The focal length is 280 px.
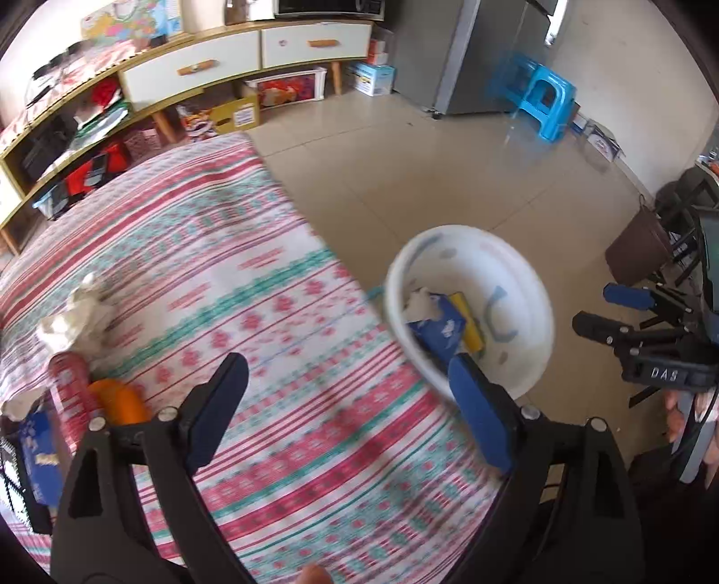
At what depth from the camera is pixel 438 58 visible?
0.822 meters

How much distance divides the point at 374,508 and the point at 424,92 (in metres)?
1.374

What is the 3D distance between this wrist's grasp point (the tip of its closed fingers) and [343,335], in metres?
0.073

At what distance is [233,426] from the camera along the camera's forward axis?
15.8 centimetres

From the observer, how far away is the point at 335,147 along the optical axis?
84.2cm

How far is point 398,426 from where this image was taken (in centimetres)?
17.4

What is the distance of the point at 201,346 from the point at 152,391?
5.7cm

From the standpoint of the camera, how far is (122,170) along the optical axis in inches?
26.80

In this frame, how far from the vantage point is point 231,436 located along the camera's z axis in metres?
0.154

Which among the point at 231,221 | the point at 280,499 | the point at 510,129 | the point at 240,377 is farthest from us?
the point at 510,129

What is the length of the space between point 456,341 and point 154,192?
387 mm

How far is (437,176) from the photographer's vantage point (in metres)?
0.824

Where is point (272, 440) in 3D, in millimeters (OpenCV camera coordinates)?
(-49, 104, 156)

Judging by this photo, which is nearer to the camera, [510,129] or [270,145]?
[270,145]

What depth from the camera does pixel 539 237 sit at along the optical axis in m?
0.757

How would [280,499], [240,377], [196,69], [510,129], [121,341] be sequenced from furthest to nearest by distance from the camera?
[510,129] → [196,69] → [121,341] → [280,499] → [240,377]

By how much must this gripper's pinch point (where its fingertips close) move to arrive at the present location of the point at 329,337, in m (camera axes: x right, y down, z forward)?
(-0.013, 0.005, 0.070)

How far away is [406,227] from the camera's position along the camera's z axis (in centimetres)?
69.5

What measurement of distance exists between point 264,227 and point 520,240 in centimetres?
79.2

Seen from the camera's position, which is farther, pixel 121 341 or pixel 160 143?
pixel 160 143

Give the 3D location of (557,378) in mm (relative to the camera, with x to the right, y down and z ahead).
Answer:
(543, 244, 529)

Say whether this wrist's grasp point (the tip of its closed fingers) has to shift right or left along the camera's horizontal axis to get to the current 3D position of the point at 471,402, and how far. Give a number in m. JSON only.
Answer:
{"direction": "right", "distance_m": 0.043}

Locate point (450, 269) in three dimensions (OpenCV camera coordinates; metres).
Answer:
(0.130, -0.017, 0.332)

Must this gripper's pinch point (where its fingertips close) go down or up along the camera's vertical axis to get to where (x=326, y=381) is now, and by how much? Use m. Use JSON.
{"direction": "down", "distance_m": 0.033}

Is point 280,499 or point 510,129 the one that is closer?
point 280,499

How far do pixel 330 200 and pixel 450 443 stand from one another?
0.652 meters

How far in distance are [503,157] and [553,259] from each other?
54.3 cm
